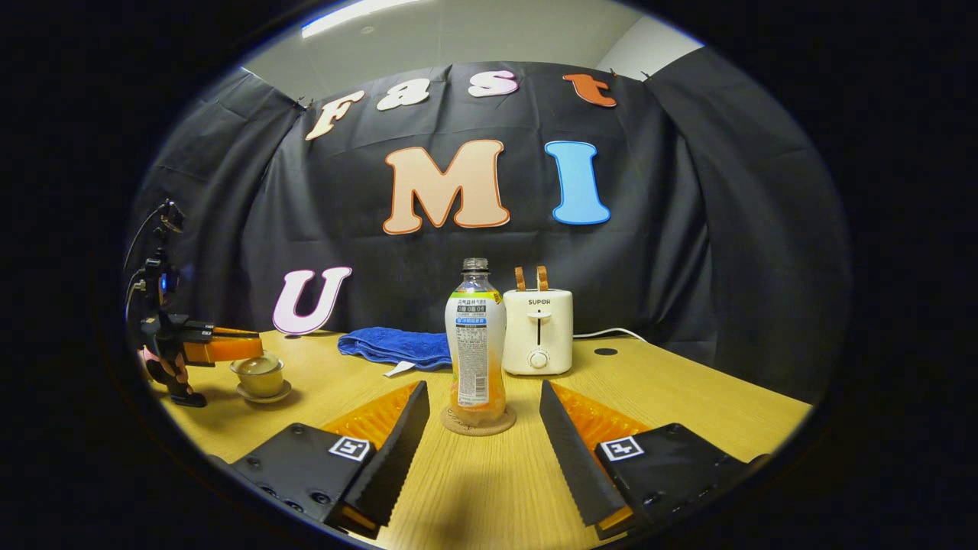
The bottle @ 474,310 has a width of 54 mm.
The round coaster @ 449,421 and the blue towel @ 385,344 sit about 318 mm from each other.
